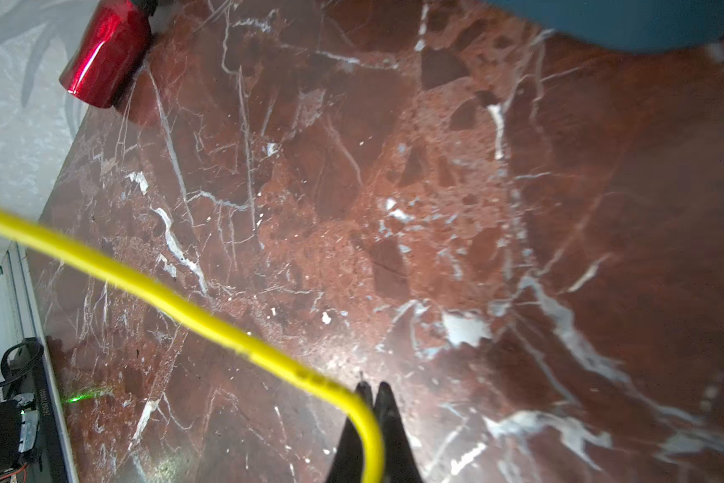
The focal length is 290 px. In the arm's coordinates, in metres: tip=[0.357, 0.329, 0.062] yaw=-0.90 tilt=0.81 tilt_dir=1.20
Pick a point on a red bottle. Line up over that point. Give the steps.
Red bottle: at (116, 40)
Spot straight below the gripper: (417, 361)
Gap right in the image ≈ -0.319 m
Gap up in the image ≈ 0.290 m
Image right, in the arm's axes = (cos(yaw), sin(yaw)) = (cos(-0.90), sin(-0.90)) = (0.622, -0.783)
Image up, in the arm's axes = (-sin(yaw), cos(yaw)) = (0.783, 0.622)
Move = gap right · image right + gap up · image up = -0.319 · (0.622, -0.783) + 0.290 · (0.783, 0.622) = (0.029, 0.430) m
Goal = tip + move = (0.357, 0.329) + (0.029, 0.430) = (0.386, 0.759) m
Length of the move = √(0.029² + 0.430²) = 0.431 m
Lined up to begin with (within 0.02 m)? 0.431 ≥ 0.02, so no
